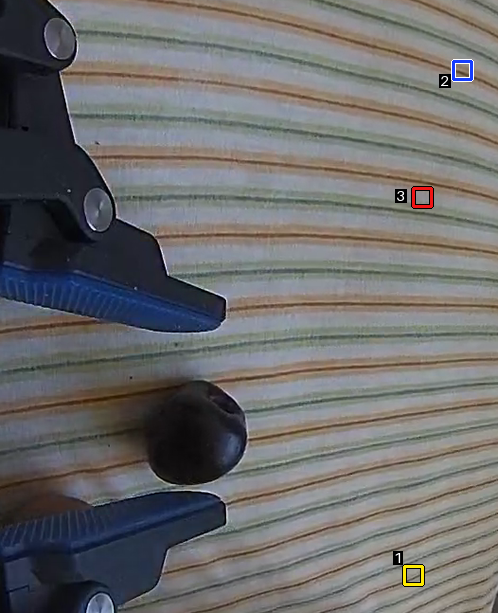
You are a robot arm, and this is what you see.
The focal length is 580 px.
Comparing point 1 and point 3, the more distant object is point 1.
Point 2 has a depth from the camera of 16.3 cm.
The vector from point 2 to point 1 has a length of 18.9 cm.
